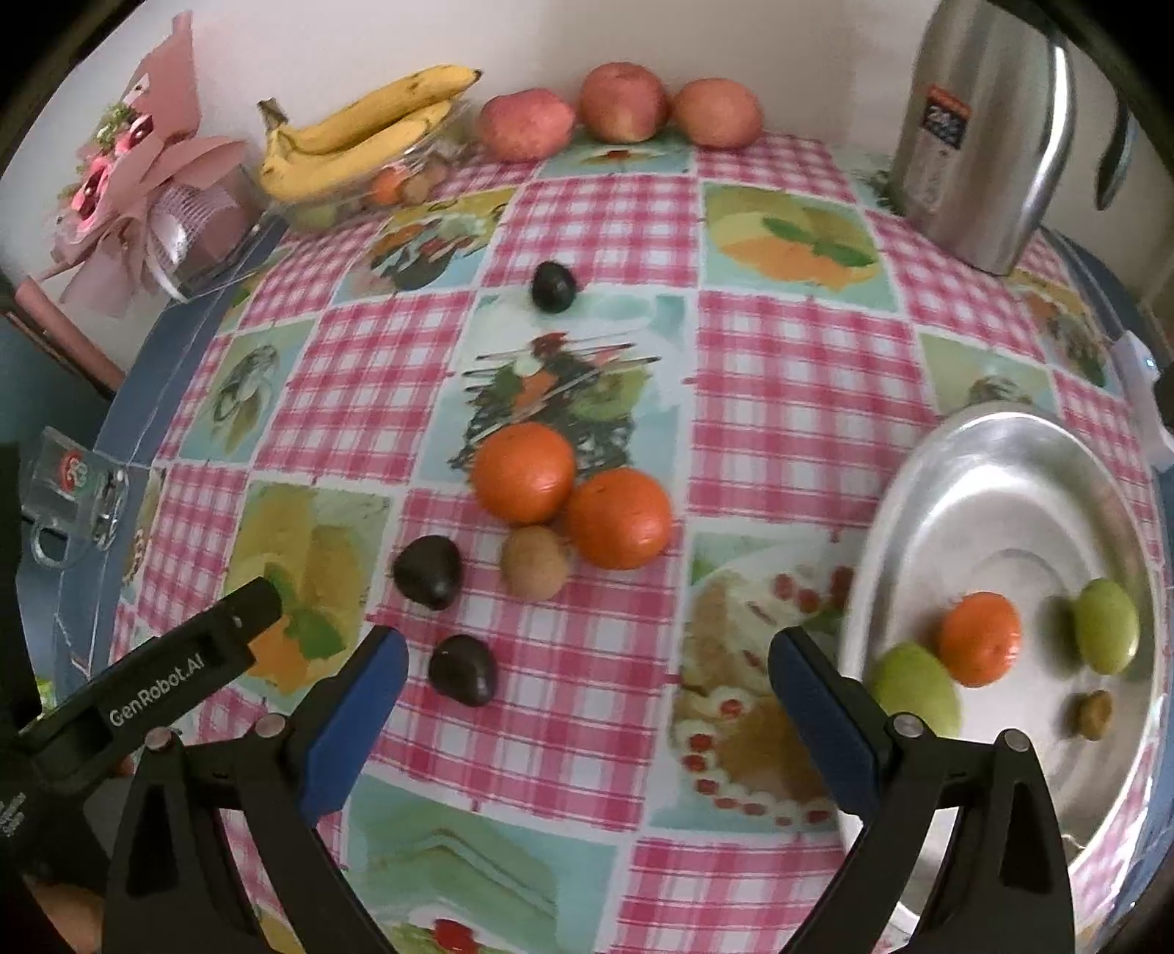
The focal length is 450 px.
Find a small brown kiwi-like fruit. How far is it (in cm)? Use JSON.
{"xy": [536, 568], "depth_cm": 15.2}
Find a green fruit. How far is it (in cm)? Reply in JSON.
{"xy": [907, 680], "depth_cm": 11.0}
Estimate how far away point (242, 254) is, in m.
0.35
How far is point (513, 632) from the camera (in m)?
0.17
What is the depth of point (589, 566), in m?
0.17
